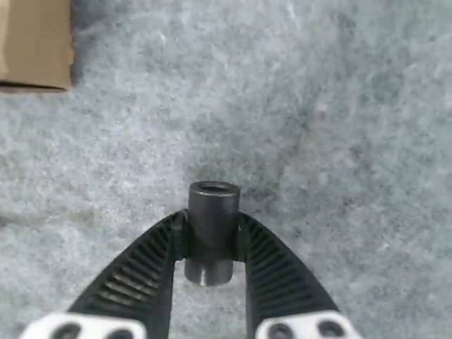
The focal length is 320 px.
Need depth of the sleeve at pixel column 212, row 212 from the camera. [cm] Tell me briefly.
Looking through the camera, the sleeve at pixel column 212, row 212 is about 11.2cm away.
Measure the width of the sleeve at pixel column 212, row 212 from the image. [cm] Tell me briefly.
Measured across, the sleeve at pixel column 212, row 212 comes to 1.7cm.
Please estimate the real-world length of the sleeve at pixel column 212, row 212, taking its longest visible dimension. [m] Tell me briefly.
Judging from the image, the sleeve at pixel column 212, row 212 is about 0.039m long.
